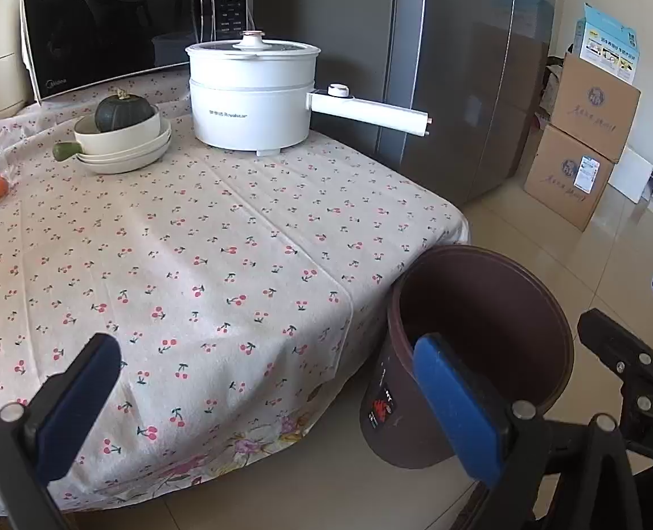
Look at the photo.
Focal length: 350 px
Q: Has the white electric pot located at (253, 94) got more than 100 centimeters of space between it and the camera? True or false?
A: false
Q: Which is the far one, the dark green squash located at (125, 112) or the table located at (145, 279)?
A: The dark green squash is the more distant one.
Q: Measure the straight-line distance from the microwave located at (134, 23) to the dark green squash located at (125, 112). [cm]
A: Roughly 20.9 centimeters.
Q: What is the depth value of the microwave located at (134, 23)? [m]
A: I'd say 0.453 meters.
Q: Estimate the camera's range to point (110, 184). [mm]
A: I'd say 444 millimeters.
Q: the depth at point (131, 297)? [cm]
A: It's roughly 30.9 centimeters from the lens.
